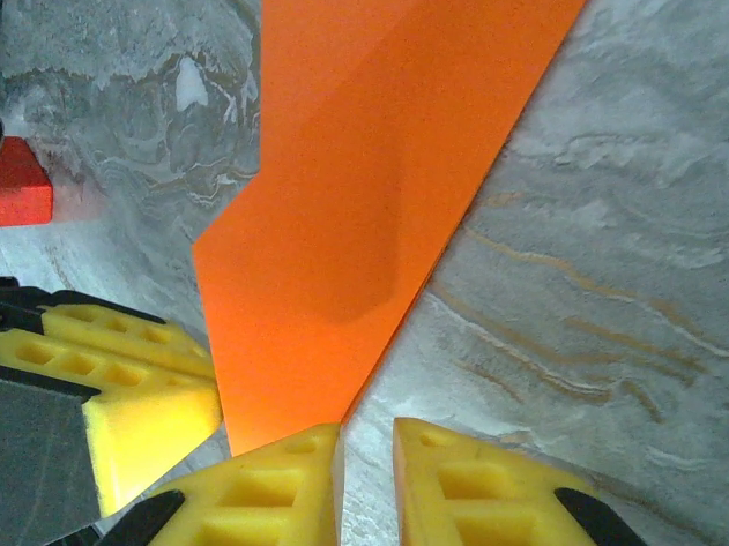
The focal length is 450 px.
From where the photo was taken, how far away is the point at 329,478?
0.230 ft

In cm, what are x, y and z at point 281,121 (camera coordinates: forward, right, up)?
(12.8, -2.4, 4.3)

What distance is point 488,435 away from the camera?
0.336ft

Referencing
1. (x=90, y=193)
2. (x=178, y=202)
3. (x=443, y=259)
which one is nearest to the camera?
(x=443, y=259)

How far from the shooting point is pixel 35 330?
0.14 meters

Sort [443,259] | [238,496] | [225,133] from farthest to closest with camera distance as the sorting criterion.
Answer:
1. [225,133]
2. [443,259]
3. [238,496]

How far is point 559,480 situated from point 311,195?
0.09 meters

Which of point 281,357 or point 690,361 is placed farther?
point 281,357

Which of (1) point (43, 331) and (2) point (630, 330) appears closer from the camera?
(2) point (630, 330)

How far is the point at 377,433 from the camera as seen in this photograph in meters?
0.13

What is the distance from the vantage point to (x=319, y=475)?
0.227 ft

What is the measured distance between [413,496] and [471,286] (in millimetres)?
48

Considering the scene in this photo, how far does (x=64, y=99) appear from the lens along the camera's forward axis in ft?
0.79

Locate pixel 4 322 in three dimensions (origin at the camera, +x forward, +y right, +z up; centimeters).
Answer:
(14.0, -11.3, -1.6)

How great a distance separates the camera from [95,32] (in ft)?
0.66

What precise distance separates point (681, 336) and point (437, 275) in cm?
4.8

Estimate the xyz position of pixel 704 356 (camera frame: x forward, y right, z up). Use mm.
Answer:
(73, 55, -14)

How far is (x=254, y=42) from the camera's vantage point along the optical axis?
0.431 ft

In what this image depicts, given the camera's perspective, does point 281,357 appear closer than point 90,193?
Yes

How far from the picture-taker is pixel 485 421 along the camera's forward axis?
0.10 meters

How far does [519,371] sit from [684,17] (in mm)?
67

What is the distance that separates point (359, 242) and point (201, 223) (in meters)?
0.08

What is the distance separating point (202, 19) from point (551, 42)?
0.384 feet
